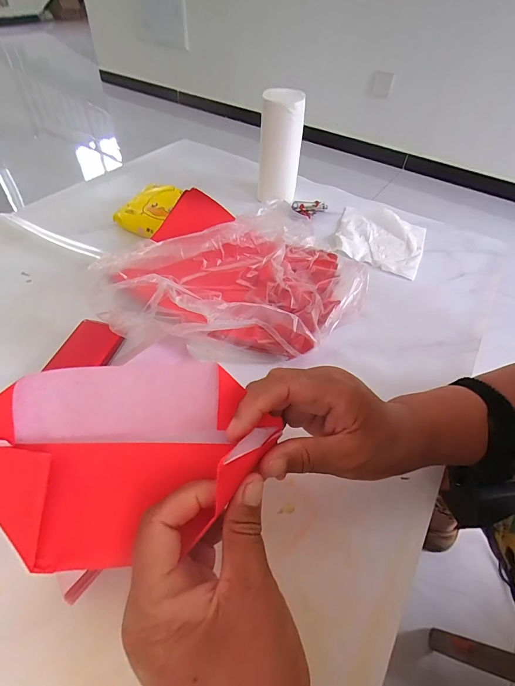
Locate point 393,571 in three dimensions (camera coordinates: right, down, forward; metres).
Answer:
(0.103, 0.173, 0.263)

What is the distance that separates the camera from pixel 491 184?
102.4cm

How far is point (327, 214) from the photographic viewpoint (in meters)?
0.561

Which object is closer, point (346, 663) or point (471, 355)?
point (346, 663)

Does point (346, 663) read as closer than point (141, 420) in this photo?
No

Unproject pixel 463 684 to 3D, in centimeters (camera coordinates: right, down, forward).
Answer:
(30.8, 51.1, 52.0)

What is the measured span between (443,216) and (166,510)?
1337mm

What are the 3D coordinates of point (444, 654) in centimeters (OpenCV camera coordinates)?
(28.9, 48.0, 53.7)

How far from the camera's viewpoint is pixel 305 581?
0.849 ft

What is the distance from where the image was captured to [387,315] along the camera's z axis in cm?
43.5

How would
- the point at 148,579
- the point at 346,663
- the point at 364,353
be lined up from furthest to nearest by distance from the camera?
the point at 364,353
the point at 346,663
the point at 148,579

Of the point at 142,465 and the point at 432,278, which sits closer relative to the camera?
the point at 142,465

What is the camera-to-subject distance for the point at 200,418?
20.7cm

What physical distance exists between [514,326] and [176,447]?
3.528 ft

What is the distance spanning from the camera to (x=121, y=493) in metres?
0.188

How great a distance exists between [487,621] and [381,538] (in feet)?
1.842

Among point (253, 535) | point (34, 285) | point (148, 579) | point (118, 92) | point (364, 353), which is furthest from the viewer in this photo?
point (118, 92)

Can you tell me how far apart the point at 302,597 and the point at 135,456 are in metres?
0.167

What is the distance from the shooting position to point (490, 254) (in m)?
0.517

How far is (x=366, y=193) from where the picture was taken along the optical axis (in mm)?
1296

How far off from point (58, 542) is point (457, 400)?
0.885 ft

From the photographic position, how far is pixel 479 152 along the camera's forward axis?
88.5 cm

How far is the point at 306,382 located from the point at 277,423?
32mm
